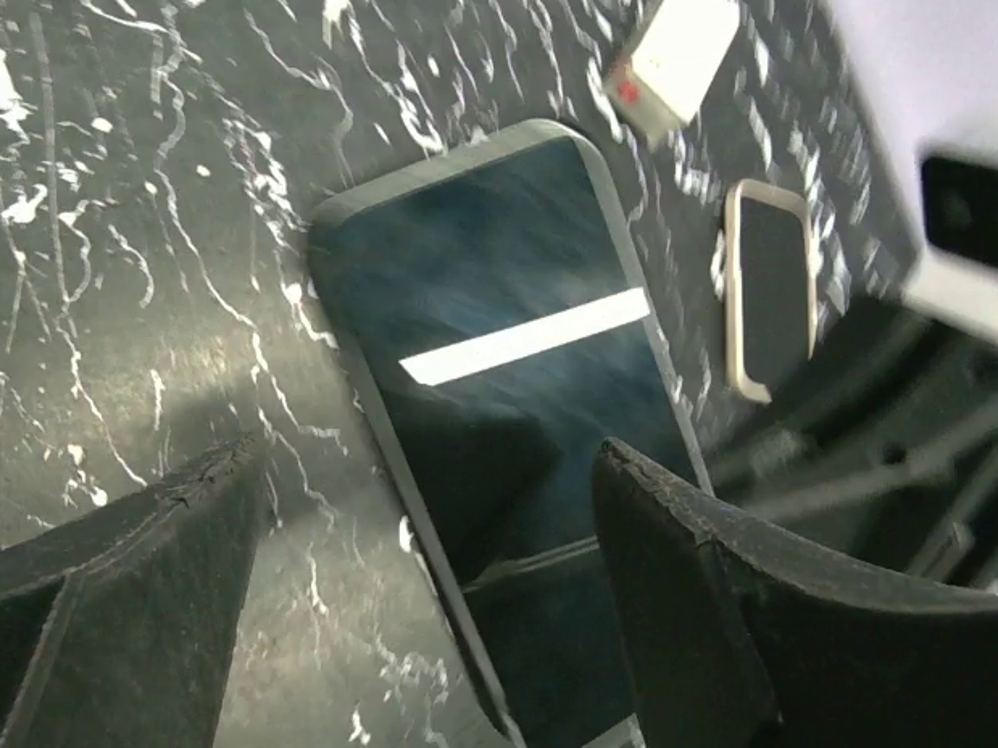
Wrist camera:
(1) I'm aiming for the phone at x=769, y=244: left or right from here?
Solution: right
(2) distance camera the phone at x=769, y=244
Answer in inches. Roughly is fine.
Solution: 20
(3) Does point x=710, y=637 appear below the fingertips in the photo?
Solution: yes
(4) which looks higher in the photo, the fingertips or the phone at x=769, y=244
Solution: the phone at x=769, y=244
